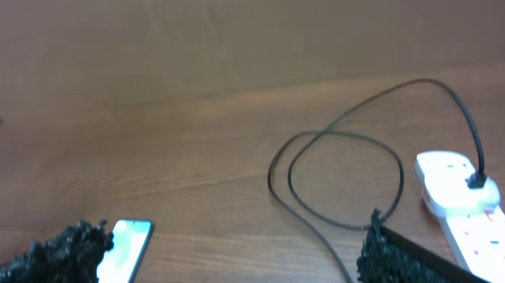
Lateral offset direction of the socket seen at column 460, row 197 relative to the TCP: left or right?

Right.

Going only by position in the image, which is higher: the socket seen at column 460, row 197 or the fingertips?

The socket seen at column 460, row 197.

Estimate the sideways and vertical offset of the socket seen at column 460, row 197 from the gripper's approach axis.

Right: 262mm / down: 122mm.

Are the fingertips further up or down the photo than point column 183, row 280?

Up.

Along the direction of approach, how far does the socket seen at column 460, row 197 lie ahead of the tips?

Approximately 187mm.

